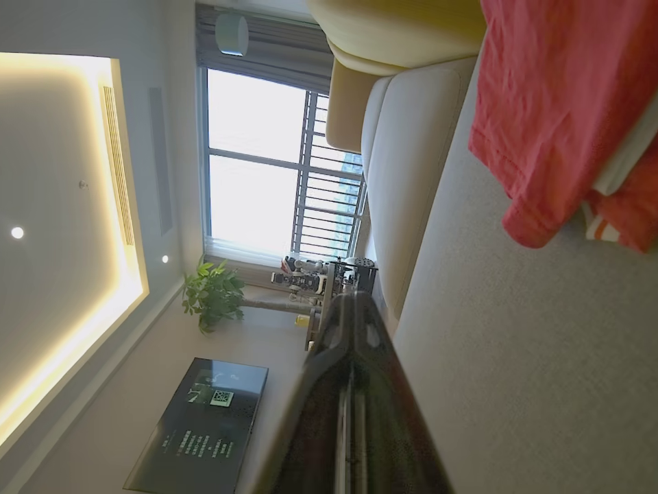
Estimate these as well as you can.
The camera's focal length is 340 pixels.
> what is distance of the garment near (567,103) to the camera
15 centimeters
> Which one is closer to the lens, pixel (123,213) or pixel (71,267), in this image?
pixel (71,267)
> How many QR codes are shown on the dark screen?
There is one QR code on the screen.
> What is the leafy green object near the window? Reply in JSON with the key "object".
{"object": "plant"}
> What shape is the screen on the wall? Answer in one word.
Rectangular
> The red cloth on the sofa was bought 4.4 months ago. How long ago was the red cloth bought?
The red cloth was bought 4.4 months ago.
